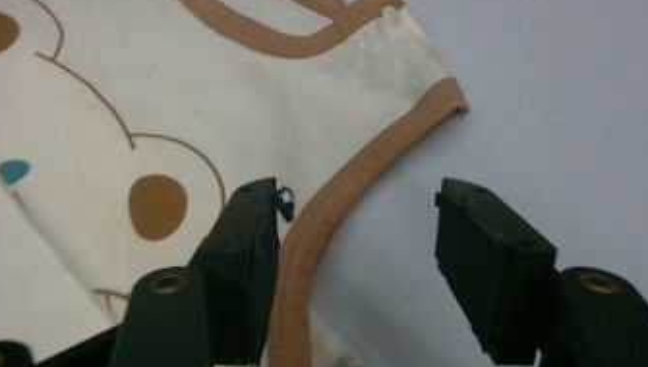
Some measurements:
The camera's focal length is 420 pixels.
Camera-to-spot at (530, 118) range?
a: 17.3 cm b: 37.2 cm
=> a
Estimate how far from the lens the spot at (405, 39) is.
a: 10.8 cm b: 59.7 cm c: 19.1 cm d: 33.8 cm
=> c
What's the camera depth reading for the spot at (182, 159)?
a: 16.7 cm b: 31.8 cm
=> a
